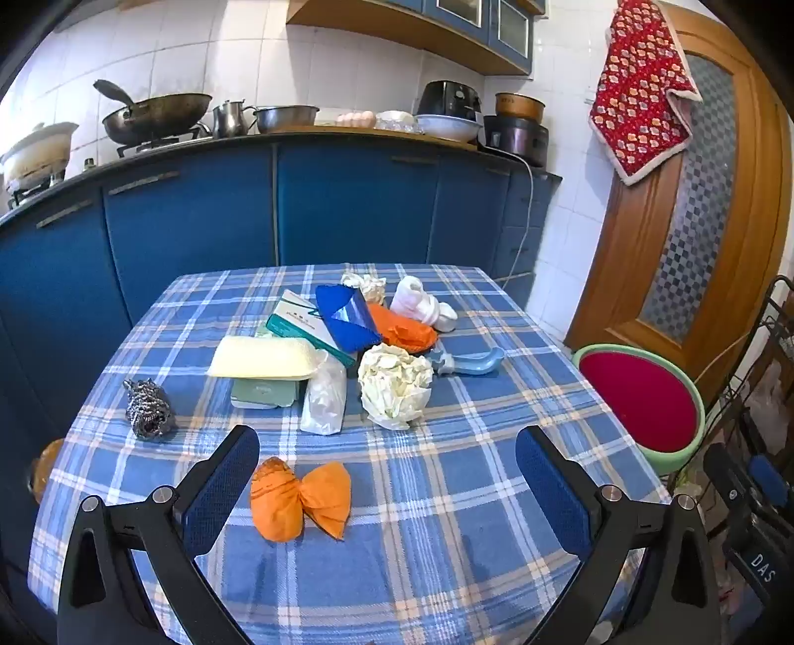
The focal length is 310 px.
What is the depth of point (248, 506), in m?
0.17
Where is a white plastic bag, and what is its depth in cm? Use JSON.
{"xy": [325, 397], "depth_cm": 22.0}
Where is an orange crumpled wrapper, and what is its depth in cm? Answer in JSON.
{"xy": [300, 499], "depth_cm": 16.4}
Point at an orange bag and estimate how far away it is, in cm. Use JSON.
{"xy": [402, 328], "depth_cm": 30.2}
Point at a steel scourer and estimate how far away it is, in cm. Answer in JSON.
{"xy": [149, 410], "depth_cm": 18.0}
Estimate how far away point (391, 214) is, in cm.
78.2
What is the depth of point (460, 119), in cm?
71.8
